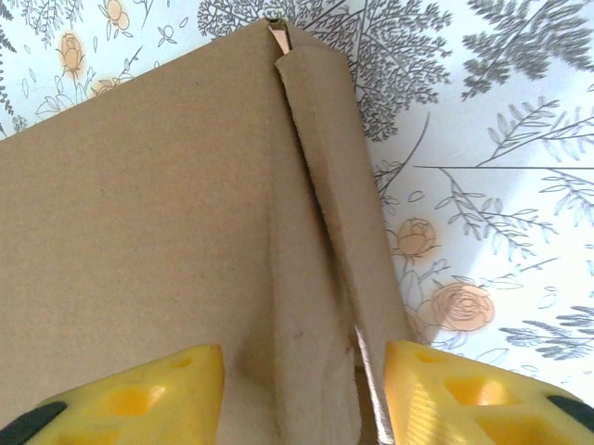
i need the depth for point (45, 270)
(A) 7.7 cm
(B) 31.3 cm
(C) 15.5 cm
(D) 63.4 cm
Answer: (C)
what depth is point (242, 236) at
(A) 6.8 cm
(B) 16.0 cm
(C) 4.4 cm
(D) 10.4 cm
Answer: (D)
which is deeper point (136, 136) or point (249, 348)
(A) point (249, 348)
(B) point (136, 136)
Answer: (B)
Estimate, in the real 3D scene, the distance from point (365, 185) to point (161, 110).
(A) 8.0 cm
(B) 13.4 cm
Answer: (A)
Looking at this photo, what's the depth of point (552, 29)?
(A) 12.1 cm
(B) 20.1 cm
(C) 7.3 cm
(D) 33.3 cm
Answer: (A)
I'm wondering how far point (552, 29) is from point (136, 136).
(A) 3.3 cm
(B) 5.4 cm
(C) 8.9 cm
(D) 14.8 cm
Answer: (D)
how far point (45, 270) from point (249, 348)
(A) 3.1 cm
(B) 5.9 cm
(C) 11.1 cm
Answer: (C)
